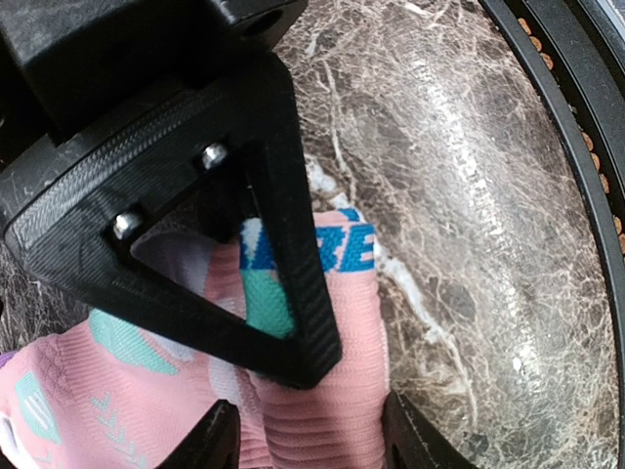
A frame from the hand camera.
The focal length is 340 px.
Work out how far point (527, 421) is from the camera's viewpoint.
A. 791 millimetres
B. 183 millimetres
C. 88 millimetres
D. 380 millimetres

C

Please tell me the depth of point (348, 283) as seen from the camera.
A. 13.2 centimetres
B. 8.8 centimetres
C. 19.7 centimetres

B

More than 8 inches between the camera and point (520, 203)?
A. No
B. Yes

A

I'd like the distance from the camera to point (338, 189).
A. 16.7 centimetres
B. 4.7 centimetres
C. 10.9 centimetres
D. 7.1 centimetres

C

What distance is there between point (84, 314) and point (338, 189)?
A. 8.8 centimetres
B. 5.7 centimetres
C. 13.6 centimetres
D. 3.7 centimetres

C

